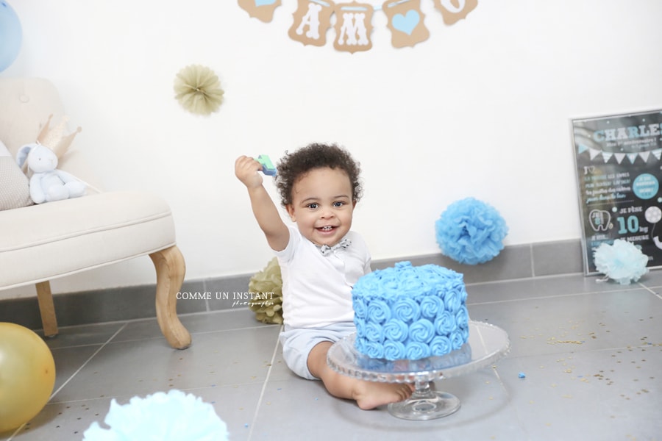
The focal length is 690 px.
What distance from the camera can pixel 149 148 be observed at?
2.40 m

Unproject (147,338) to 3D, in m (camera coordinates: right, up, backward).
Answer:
(-0.59, -0.38, -2.21)

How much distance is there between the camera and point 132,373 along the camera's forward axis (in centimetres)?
188

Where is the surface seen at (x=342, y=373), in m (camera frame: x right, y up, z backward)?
(0.02, -0.30, -1.34)

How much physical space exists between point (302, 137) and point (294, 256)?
763 millimetres

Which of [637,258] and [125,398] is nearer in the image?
[125,398]

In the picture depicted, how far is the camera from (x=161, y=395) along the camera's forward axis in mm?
704

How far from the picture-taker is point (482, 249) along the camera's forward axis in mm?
2312

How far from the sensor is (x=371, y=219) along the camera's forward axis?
2439 mm

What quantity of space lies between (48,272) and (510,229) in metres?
1.53

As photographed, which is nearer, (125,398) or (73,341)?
(125,398)

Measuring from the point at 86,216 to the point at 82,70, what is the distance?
2.80ft

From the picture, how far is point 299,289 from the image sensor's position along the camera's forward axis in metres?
1.73

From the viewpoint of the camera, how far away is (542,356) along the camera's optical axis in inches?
65.7

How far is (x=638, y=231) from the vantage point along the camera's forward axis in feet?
7.83

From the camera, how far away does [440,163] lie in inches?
94.8

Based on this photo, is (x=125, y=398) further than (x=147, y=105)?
No

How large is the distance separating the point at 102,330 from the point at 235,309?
459 millimetres

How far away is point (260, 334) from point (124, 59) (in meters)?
1.05

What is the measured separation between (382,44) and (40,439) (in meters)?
1.59

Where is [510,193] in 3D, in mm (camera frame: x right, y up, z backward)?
(627, 94, -2416)
